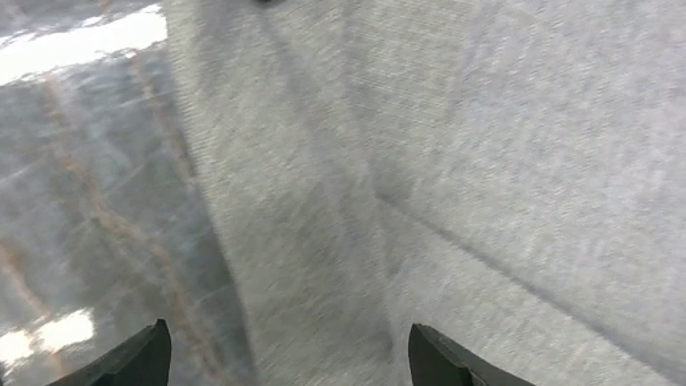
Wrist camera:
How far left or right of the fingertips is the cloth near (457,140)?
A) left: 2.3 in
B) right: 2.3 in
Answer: B)
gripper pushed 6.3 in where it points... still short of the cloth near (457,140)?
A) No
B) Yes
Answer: A)
